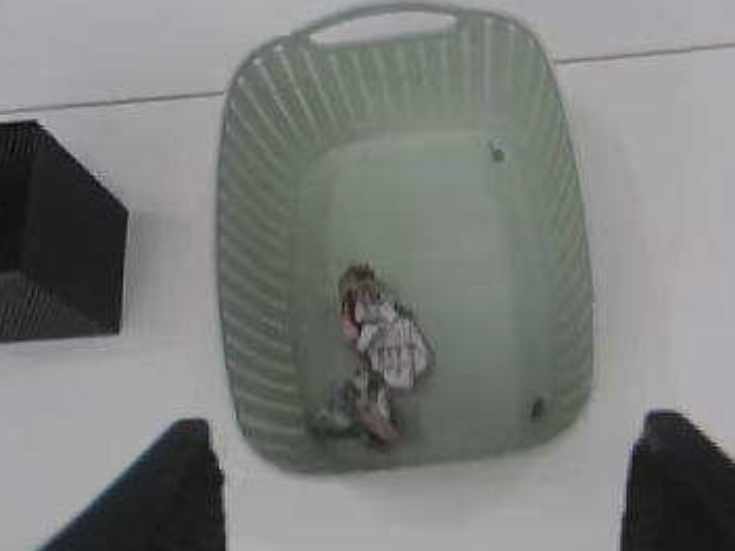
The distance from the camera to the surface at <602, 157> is 52 cm.
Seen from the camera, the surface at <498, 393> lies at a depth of 49 cm.
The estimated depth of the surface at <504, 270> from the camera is 51 cm.
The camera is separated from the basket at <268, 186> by 50 cm.
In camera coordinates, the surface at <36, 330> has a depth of 52 cm.
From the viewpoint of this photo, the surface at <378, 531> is 48 cm away.
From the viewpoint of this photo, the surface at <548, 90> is 46 cm away.
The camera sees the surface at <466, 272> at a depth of 51 cm.
